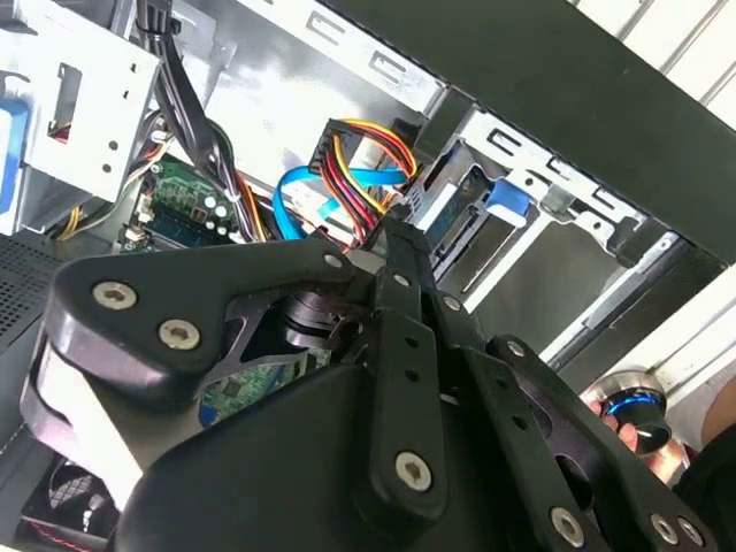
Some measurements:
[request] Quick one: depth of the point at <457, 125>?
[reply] Roughly 6.0 in
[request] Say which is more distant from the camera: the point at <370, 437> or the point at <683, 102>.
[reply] The point at <683, 102>
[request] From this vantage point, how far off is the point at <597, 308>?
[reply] Roughly 7.6 in
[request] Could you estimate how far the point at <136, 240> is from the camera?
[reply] Roughly 13.6 in
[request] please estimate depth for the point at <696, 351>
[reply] Roughly 16.7 in
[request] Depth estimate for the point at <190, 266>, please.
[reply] Roughly 3.3 in
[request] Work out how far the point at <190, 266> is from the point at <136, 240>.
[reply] Roughly 11.7 in
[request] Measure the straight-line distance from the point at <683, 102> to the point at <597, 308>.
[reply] Roughly 3.4 in
